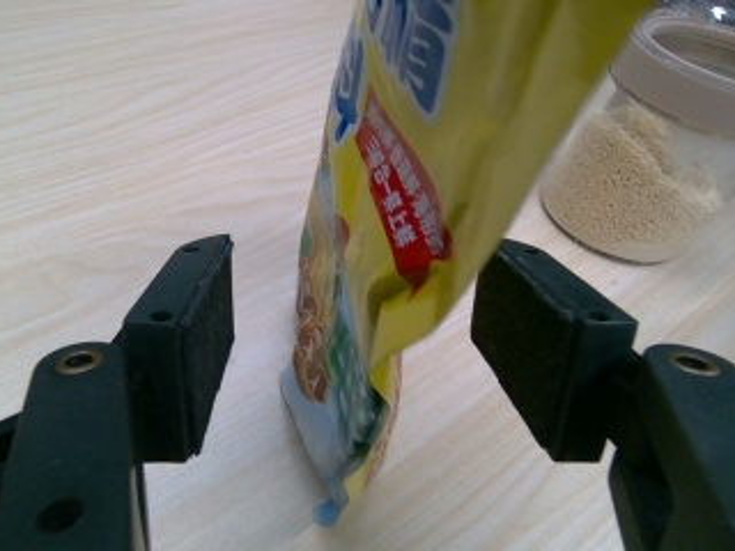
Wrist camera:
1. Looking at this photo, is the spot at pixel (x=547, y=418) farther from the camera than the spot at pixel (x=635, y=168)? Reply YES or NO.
NO.
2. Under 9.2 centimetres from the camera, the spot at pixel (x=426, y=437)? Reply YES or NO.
NO.
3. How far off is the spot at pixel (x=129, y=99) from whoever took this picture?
The spot at pixel (x=129, y=99) sits about 28.8 centimetres away.
